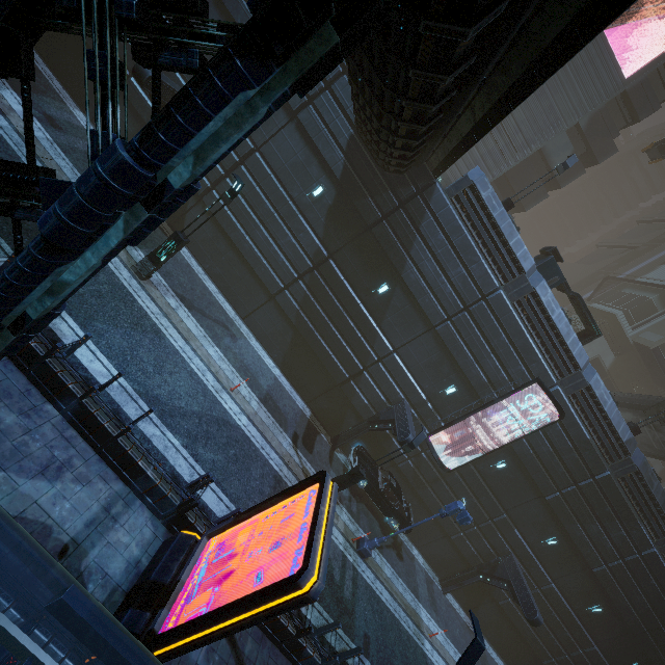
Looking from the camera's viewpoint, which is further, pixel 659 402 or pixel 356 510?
pixel 659 402

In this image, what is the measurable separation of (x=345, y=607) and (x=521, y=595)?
11773mm

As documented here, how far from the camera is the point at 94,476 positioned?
7.77m

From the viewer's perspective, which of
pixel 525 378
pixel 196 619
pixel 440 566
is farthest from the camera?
pixel 440 566

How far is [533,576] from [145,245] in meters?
28.5

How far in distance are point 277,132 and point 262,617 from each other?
1746 cm

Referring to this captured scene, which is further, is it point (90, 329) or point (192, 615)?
point (90, 329)

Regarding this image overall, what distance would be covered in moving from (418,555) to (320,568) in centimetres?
1961

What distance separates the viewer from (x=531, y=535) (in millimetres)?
19953

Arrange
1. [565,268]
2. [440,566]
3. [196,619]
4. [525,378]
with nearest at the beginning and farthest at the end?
[196,619]
[525,378]
[440,566]
[565,268]

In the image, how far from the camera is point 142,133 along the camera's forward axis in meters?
3.24

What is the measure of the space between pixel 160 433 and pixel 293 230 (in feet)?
35.6

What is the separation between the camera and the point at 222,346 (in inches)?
600

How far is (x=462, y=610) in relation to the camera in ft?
72.2

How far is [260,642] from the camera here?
8.95m

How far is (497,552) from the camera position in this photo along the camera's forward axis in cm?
2034

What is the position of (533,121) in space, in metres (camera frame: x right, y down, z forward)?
(14.11, -14.84, 23.33)

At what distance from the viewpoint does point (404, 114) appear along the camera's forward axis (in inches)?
306

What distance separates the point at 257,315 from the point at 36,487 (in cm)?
1220

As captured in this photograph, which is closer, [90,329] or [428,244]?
[90,329]

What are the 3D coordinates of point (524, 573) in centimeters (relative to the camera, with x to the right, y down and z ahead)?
(1183, 1484, 2052)

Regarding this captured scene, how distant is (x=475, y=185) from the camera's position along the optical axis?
15.4 m

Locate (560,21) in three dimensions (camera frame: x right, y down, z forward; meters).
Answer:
(3.30, -4.50, 4.81)
